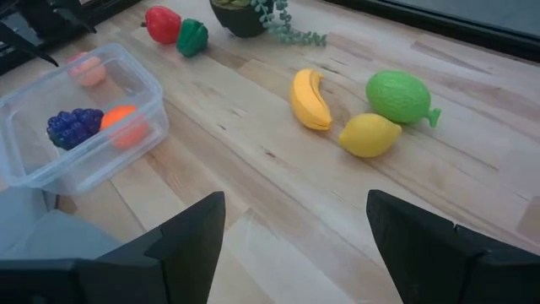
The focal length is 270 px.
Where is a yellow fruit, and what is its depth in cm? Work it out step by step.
Location: (369, 133)
Endpoints: (346, 124), (389, 146)
Apparent size = sqrt((389 - 346)^2 + (146 - 124)^2) = 48 px
Physical size: about 4.6 cm
Depth = focal length * physical size / apparent size = 270 * 4.6 / 48 = 25.9 cm
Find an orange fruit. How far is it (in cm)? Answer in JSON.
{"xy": [133, 132], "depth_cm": 29.1}
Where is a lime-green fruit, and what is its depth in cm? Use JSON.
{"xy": [398, 95], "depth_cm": 27.8}
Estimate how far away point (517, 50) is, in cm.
33.6
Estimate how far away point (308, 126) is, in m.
0.309
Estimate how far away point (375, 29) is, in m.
0.412
